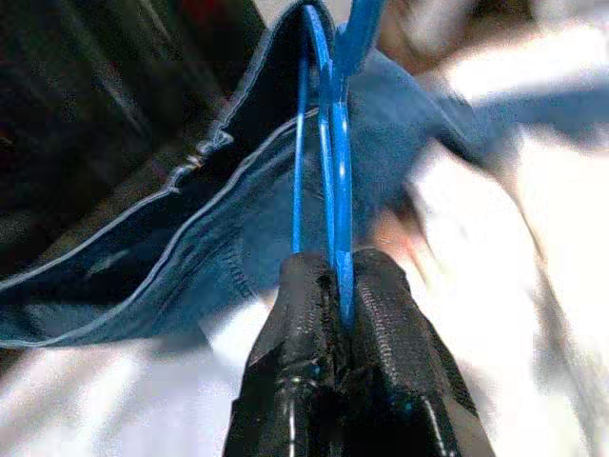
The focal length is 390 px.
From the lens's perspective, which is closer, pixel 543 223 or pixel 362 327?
pixel 362 327

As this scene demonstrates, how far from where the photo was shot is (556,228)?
208 mm

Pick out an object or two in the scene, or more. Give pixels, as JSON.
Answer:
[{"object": "thin blue hanger", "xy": [333, 152]}]

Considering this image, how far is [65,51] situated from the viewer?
2.907 feet

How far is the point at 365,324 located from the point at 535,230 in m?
0.177

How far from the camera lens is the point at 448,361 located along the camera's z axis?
6.4cm

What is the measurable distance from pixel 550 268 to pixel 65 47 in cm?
106.1

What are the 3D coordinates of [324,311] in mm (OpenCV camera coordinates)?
(3, 14, 67)

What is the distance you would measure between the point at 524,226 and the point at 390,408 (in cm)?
18.9

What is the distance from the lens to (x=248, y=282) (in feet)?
0.841

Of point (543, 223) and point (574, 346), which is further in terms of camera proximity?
point (543, 223)

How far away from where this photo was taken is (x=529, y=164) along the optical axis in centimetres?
24.4

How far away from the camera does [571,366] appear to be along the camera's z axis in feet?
0.510

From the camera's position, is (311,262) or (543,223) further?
(543,223)

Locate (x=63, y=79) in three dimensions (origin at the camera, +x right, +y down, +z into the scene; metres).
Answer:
(-0.559, -0.346, 0.894)

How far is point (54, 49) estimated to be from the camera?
0.875 meters

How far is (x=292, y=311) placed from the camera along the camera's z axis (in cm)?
6.8
